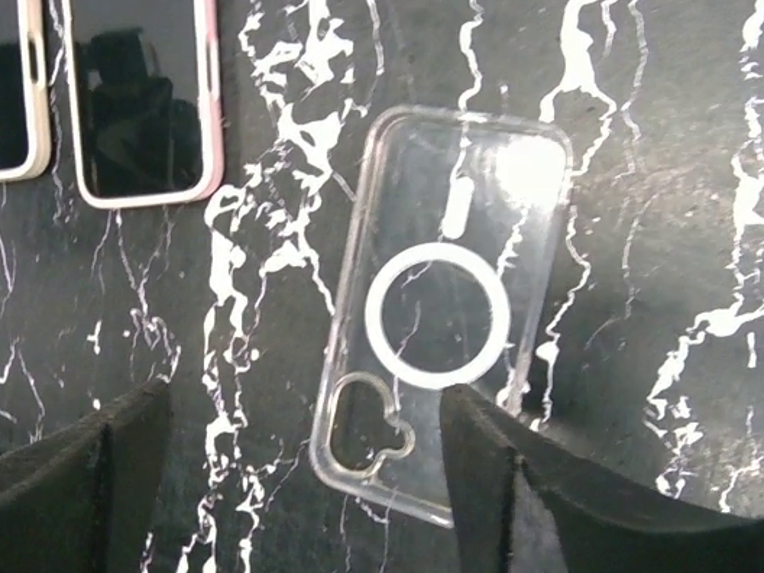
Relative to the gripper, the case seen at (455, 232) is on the right.
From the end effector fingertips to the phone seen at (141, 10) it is 208mm.
